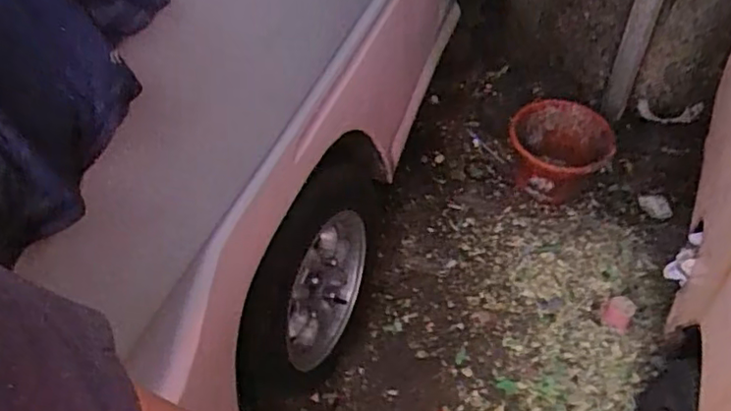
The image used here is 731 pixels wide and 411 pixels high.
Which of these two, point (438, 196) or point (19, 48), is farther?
point (438, 196)

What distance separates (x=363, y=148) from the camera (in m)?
1.238

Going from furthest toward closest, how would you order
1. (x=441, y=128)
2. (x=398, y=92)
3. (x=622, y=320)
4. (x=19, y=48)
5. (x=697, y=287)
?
1. (x=441, y=128)
2. (x=622, y=320)
3. (x=398, y=92)
4. (x=697, y=287)
5. (x=19, y=48)

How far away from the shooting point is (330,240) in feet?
4.042

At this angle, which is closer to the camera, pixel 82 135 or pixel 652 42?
pixel 82 135

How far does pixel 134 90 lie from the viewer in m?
0.567

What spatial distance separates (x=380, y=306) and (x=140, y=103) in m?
1.027

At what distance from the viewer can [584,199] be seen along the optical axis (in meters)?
1.702

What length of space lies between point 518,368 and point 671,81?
0.963 metres

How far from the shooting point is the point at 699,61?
170.0 cm

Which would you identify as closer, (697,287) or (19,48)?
(19,48)

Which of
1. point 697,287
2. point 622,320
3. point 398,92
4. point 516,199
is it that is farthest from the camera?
point 516,199

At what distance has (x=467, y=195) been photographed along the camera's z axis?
1728mm

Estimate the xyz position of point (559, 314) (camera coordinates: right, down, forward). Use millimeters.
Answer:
(463, 259, 1488)

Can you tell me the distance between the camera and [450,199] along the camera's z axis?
1728 millimetres

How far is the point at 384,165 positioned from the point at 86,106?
0.811 meters

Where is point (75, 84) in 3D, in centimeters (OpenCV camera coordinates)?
(-24.5, -10.2, 52.5)

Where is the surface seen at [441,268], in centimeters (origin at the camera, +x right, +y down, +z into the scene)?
(19.3, 16.1, 158.3)

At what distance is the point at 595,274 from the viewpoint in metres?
1.556

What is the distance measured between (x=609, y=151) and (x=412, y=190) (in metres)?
0.530

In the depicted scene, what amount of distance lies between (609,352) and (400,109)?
73.1 centimetres

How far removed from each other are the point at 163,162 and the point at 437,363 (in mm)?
941

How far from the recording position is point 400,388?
139.3 centimetres
